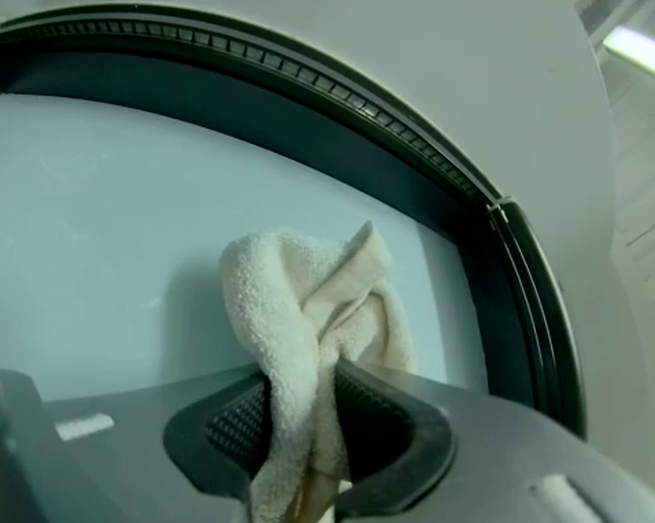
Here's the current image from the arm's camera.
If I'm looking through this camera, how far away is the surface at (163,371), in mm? 80mm.
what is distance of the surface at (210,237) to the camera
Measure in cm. 12.3cm.
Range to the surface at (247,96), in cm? 14.5cm.
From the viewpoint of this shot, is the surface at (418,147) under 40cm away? Yes.
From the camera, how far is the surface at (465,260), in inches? 11.6in.
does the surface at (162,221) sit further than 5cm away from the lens Yes.
